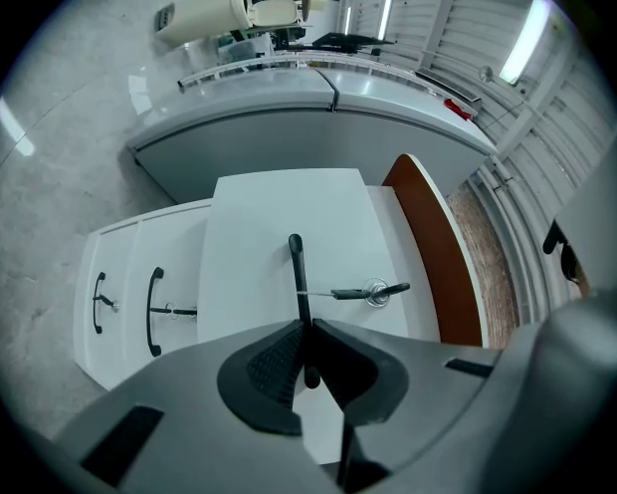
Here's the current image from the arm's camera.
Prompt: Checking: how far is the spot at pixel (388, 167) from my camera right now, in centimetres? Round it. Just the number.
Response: 52

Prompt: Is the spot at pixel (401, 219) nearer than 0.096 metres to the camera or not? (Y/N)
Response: N

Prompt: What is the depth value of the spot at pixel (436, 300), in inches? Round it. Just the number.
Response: 6

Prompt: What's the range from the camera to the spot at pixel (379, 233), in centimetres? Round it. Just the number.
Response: 14

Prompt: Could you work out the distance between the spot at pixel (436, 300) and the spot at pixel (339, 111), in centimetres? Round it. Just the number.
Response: 47

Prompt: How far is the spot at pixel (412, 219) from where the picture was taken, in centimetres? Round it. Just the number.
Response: 19

